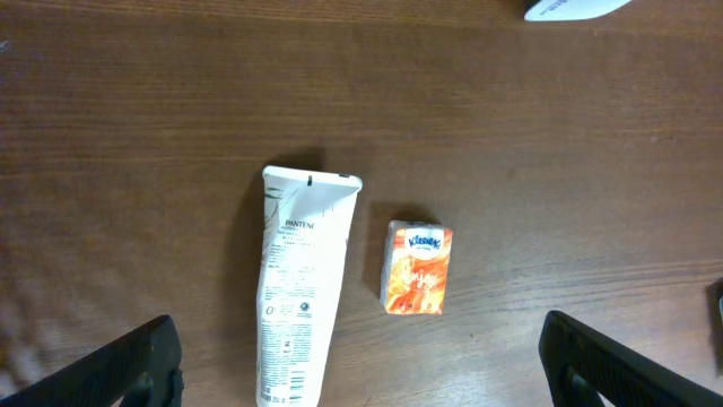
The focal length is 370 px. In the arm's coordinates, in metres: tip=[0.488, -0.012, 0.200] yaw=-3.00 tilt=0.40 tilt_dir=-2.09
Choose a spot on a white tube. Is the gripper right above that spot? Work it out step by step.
White tube: pixel (310, 198)
Spot straight below the gripper: (299, 217)
Offset right in the picture ≈ 0.009 m
Offset up in the picture ≈ 0.013 m
Picture right, in the arm's axes = (cos(yaw), sin(yaw)) = (cos(-3.00), sin(-3.00)) = (-0.990, -0.141)
Picture up, in the arm's axes = (-sin(yaw), cos(yaw)) = (0.141, -0.990)
Move = offset right × picture right + offset up × picture up = 0.009 × (-0.990, -0.141) + 0.013 × (0.141, -0.990) = (-0.007, -0.014) m
Target = tip + move = (0.488, -0.012) + (-0.007, -0.014) = (0.481, -0.026) m
Distance to move = √((-0.007)² + (-0.014)²) = 0.016 m
Lined up (within 0.02 m)? 0.016 < 0.02, so yes
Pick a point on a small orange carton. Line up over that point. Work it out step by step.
Small orange carton: pixel (418, 241)
Spot straight below the gripper: (299, 217)
Offset right in the picture ≈ 0.096 m
Offset up in the picture ≈ -0.025 m
Picture right, in the arm's axes = (cos(yaw), sin(yaw)) = (cos(-3.00), sin(-3.00)) = (-0.990, -0.141)
Picture up, in the arm's axes = (-sin(yaw), cos(yaw)) = (0.141, -0.990)
Move = offset right × picture right + offset up × picture up = 0.096 × (-0.990, -0.141) + (-0.025) × (0.141, -0.990) = (-0.099, 0.011) m
Target = tip + move = (0.488, -0.012) + (-0.099, 0.011) = (0.389, -0.001) m
Distance to move = √((-0.099)² + 0.011²) = 0.100 m
Lined up before moving (within 0.02 m)? 0.100 ≥ 0.02, so no
